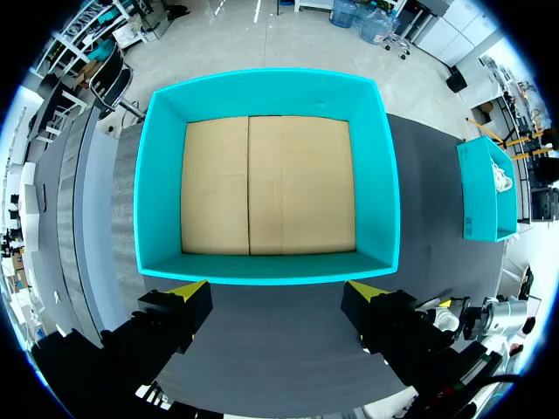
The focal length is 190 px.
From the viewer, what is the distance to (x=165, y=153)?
27.5 cm

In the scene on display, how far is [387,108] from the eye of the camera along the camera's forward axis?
0.813 metres

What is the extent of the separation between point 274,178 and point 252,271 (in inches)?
7.08

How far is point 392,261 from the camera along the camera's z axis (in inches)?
8.36

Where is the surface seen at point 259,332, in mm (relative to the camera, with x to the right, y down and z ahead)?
(-40, 260, 346)

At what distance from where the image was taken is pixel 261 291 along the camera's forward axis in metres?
0.347

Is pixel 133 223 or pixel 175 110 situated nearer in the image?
pixel 175 110

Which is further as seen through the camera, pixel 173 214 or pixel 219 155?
pixel 219 155

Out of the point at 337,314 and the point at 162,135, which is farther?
the point at 337,314

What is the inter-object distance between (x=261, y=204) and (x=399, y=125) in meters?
0.395

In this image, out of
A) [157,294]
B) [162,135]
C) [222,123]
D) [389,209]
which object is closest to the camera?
[157,294]

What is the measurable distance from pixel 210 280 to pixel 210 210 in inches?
6.60

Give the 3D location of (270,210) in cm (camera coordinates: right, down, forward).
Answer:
(-1.4, -0.6, 34.4)

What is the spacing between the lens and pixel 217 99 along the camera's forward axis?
0.901 feet

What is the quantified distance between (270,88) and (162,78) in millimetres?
1163

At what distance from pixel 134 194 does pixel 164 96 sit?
0.177 m

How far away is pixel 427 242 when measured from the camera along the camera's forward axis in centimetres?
34.9

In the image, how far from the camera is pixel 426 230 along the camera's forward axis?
13.76 inches

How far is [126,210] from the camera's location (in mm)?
349

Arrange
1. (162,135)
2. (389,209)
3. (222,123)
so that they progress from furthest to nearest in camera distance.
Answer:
(222,123), (162,135), (389,209)

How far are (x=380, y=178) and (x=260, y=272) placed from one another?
0.730 ft

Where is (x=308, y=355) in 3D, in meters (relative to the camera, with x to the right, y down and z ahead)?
(0.074, 0.343, 0.346)

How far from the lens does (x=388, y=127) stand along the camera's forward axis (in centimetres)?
21.1
